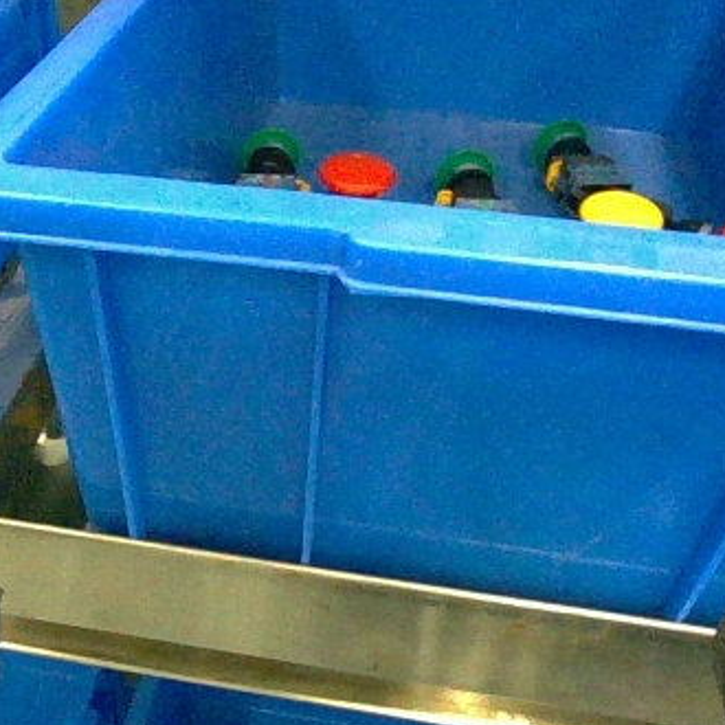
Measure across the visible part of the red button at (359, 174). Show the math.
Actual size: about 5.0 cm
Opposite edges: (317, 174), (396, 174)
Apparent size = 396 - 317 = 79 px
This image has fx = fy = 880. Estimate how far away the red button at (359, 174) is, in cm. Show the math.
Distance from the camera = focal length * actual size / apparent size = 880 * 5.0 / 79 = 55.7 cm
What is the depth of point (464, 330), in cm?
24.1
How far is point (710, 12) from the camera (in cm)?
58.5
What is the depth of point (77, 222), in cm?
23.3
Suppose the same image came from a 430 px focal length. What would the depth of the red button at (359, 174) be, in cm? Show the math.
Distance from the camera = focal length * actual size / apparent size = 430 * 5.0 / 79 = 27.2 cm
